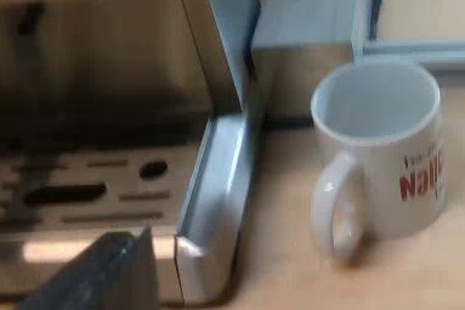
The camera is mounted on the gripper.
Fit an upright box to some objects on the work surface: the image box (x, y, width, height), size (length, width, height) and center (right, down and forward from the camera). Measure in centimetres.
1. white mug: [311, 62, 135, 198]; [11.5, 8.0, 9.3]; [9.7, 1.1, 47.5] cm

